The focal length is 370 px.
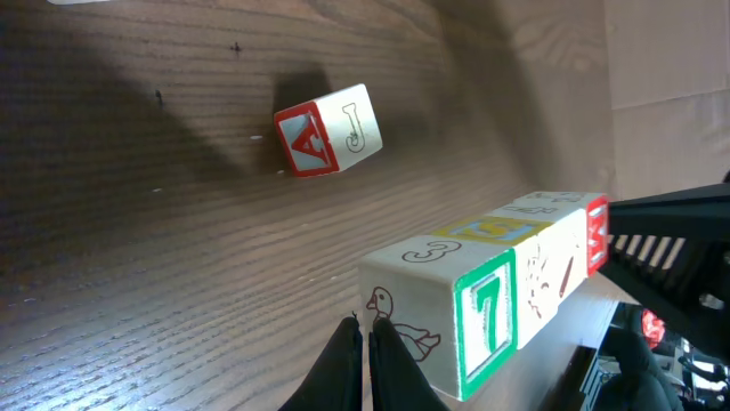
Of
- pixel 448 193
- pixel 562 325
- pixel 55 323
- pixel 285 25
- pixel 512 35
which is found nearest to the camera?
pixel 55 323

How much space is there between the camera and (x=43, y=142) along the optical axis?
0.104 meters

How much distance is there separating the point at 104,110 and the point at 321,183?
0.091 metres

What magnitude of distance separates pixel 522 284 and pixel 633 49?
2.801ft

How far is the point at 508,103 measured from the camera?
354 millimetres

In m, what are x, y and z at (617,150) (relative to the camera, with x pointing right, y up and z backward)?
(0.524, 0.118, -0.770)

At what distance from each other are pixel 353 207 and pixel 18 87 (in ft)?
0.439

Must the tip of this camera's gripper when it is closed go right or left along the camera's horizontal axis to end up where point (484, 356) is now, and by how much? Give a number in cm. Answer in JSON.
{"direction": "right", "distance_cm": 2.8}

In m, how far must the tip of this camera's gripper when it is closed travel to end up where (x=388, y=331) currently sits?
0.015

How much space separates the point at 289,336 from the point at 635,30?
0.875m

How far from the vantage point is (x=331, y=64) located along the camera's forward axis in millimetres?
186

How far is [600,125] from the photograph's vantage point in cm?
67.4

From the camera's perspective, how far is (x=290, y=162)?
0.166m

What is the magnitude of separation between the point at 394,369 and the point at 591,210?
0.323ft

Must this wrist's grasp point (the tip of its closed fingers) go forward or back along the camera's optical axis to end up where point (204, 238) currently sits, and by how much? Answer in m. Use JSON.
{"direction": "forward", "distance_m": 0.042}

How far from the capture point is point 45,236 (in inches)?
4.09

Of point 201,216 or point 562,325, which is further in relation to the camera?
point 562,325

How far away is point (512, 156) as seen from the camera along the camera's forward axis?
360mm

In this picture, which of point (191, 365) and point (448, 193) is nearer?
point (191, 365)

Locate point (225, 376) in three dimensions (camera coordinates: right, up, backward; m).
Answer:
(-0.055, -0.066, -0.143)

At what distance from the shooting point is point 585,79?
0.596 meters

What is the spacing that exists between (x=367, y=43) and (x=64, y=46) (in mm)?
140

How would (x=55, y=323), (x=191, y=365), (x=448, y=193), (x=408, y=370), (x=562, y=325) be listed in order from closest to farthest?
(x=408, y=370)
(x=55, y=323)
(x=191, y=365)
(x=448, y=193)
(x=562, y=325)

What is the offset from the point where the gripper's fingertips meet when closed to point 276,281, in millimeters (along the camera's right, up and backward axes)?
(-39, 1, -66)

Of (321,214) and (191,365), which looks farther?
(321,214)

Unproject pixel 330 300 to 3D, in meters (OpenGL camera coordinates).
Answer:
(-0.018, -0.047, -0.183)

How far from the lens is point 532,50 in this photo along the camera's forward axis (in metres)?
0.408
